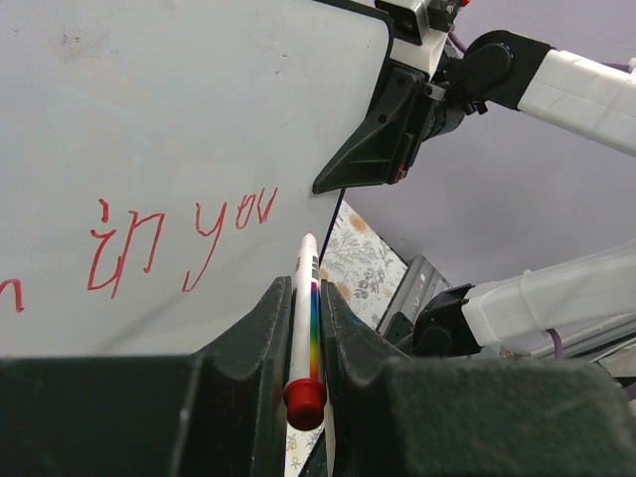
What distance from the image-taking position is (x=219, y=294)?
1.101 ft

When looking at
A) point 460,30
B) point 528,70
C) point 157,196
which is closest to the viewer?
point 157,196

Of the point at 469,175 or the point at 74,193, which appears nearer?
the point at 74,193

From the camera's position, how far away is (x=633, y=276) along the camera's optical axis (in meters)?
0.344

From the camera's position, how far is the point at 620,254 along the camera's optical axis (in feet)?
1.158

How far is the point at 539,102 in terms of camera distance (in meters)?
0.342

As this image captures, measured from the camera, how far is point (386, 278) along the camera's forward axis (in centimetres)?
65.9

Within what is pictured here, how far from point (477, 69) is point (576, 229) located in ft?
1.357

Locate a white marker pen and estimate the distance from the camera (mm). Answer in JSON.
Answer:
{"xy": [305, 318], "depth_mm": 119}

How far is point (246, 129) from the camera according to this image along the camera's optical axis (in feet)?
0.836

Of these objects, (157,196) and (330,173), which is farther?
(330,173)

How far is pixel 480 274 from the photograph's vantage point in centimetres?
73.7

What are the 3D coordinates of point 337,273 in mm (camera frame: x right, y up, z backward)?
(41, -47, -587)

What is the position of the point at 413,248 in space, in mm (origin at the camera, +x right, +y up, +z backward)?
(207, -13, -777)

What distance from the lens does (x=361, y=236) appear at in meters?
0.689

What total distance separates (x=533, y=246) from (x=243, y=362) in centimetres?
71.6

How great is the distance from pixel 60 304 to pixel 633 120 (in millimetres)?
443

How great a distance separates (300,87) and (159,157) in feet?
0.355
